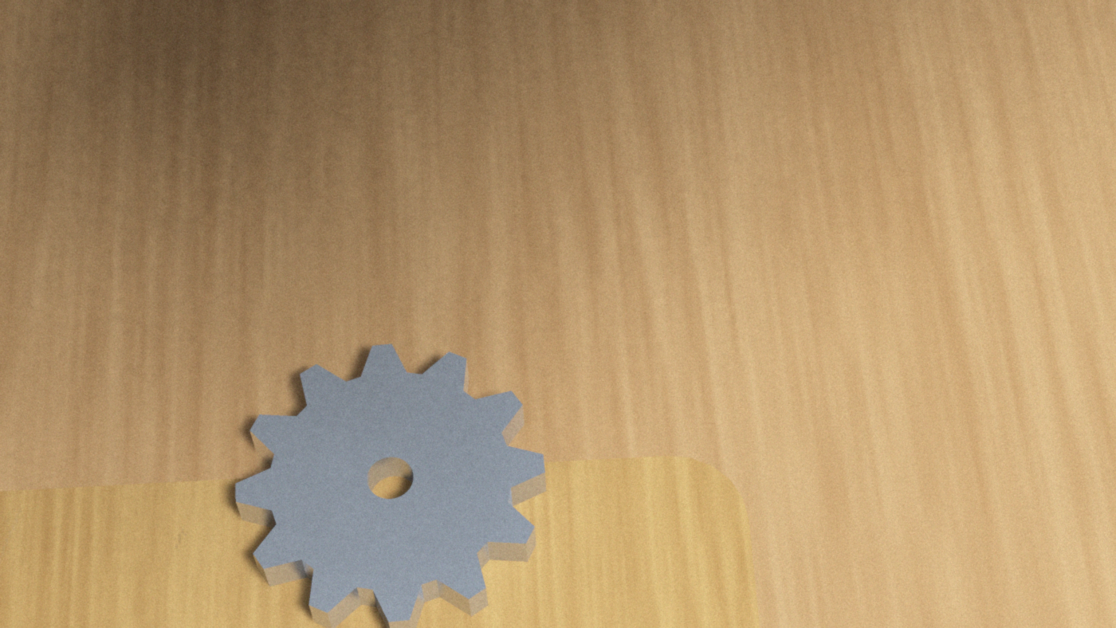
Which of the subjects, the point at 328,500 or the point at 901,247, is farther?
the point at 901,247

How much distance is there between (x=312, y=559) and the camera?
0.354 m

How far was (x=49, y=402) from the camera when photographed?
14.88 inches

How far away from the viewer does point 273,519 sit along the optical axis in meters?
0.361

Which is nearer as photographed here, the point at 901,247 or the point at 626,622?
the point at 626,622

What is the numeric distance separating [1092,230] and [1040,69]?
1.43 inches

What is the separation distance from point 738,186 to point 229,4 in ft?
0.347

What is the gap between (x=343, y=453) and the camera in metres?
0.363

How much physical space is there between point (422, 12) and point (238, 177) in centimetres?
5.0

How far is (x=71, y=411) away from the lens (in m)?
0.377

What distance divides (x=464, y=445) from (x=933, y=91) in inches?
4.53

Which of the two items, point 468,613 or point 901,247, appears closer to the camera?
point 468,613

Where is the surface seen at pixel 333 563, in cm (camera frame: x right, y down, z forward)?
(-3.6, 4.0, 35.3)

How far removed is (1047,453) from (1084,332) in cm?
2.5

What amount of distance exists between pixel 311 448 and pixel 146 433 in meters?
0.031

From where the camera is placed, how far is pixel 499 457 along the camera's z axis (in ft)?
1.189

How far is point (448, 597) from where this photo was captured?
1.164 feet

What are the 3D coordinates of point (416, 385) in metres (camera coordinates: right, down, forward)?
(-0.024, 0.012, 0.370)

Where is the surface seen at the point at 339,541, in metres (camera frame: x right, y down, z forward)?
(-0.035, 0.037, 0.355)

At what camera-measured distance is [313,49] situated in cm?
41.6

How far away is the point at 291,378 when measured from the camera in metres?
0.379
